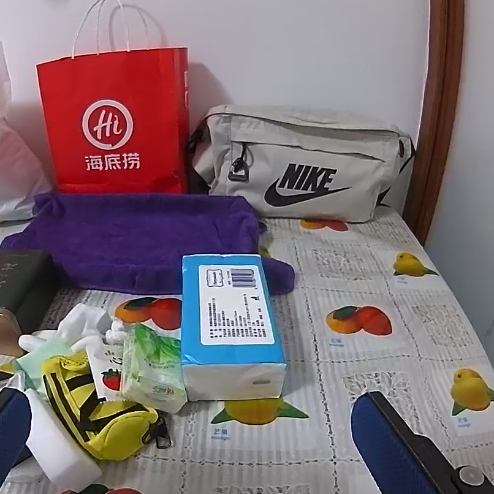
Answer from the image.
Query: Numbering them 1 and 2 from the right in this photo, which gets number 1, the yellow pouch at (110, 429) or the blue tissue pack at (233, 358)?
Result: The blue tissue pack.
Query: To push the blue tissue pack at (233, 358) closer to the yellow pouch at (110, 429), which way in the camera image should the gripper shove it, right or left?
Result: Left.
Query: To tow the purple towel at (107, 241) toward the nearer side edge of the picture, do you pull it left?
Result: Yes.
